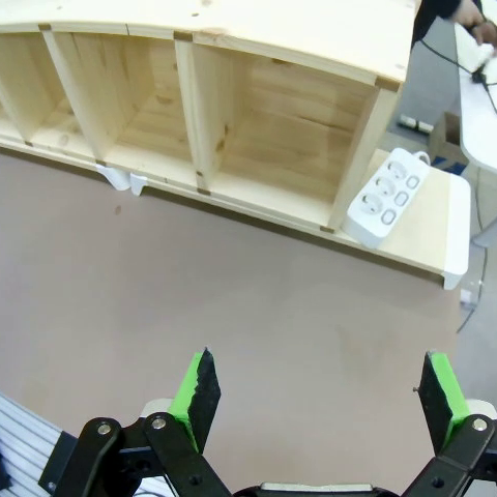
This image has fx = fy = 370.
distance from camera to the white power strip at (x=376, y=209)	54.7 centimeters.
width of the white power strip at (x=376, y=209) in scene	6.9 centimeters.
